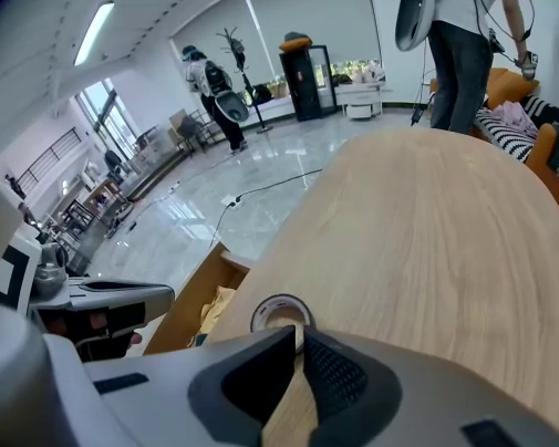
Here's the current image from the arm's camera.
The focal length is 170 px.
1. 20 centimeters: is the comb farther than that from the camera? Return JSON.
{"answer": null}
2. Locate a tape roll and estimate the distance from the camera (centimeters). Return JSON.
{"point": [281, 315], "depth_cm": 14.5}
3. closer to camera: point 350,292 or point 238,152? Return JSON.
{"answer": "point 350,292"}
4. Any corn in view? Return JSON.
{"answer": false}
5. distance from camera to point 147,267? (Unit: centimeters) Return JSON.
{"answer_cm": 112.2}
